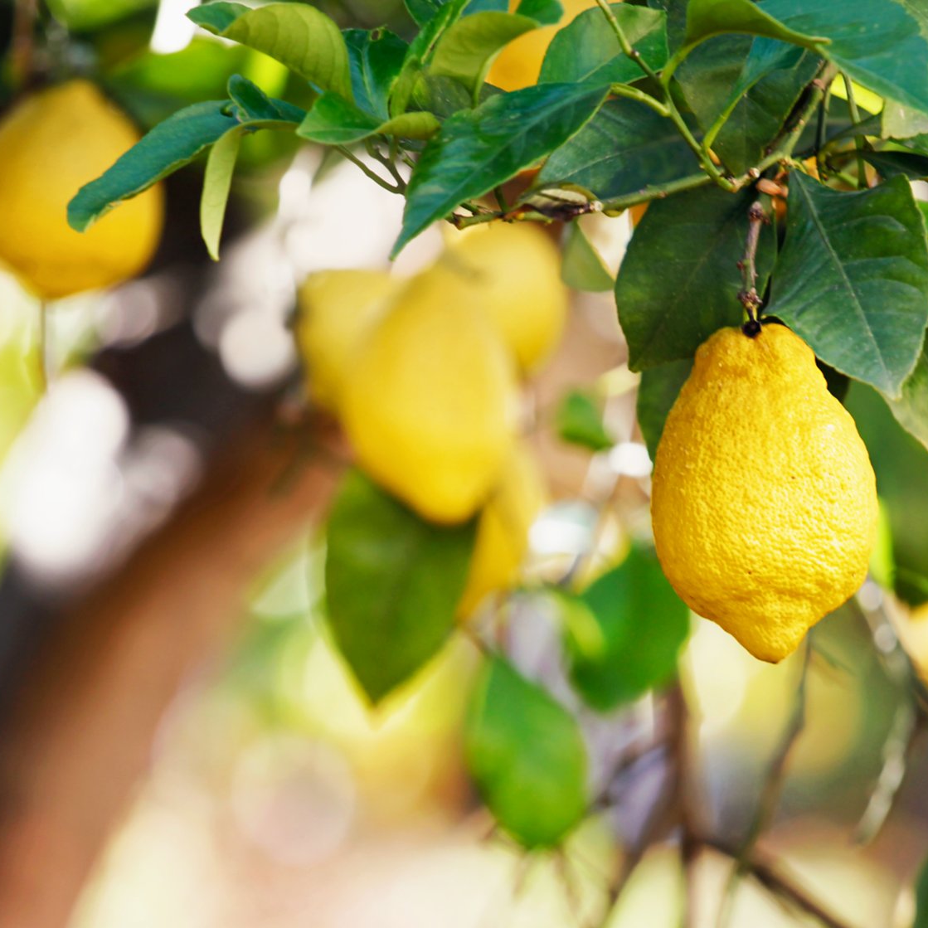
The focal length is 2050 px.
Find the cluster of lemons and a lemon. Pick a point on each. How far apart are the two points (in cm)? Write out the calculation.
Cluster of lemons: pixel (441, 382), depth ≈ 75.6 cm
Lemon: pixel (760, 490), depth ≈ 51.7 cm
Offset across the image ≈ 11.6 cm
Depth offset = 75.6 − 51.7 = 23.9 cm
Total distance = √(offset across the image² + depth offset²) = √(11.6² + 23.9²) = 26.6 cm
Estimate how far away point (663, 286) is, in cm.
54.0
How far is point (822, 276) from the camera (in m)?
0.50
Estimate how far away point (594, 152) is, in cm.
51.3
